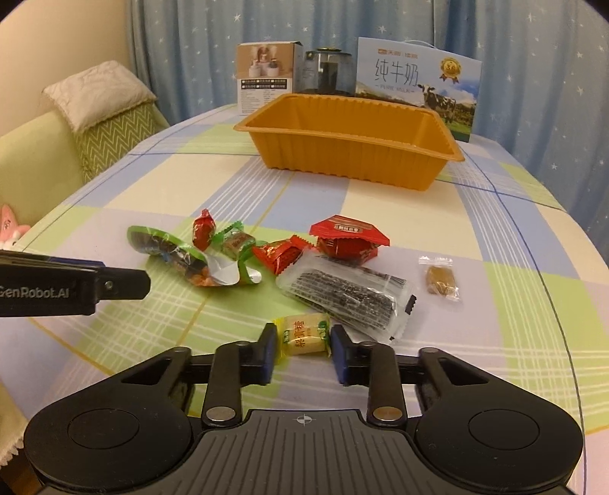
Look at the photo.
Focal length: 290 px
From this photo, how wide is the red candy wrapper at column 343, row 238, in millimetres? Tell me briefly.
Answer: I'd estimate 28 millimeters.
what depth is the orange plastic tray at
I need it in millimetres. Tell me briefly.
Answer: The camera is 281 millimeters from the orange plastic tray.
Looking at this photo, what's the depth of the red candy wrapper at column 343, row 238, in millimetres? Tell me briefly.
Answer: Roughly 182 millimeters from the viewpoint.
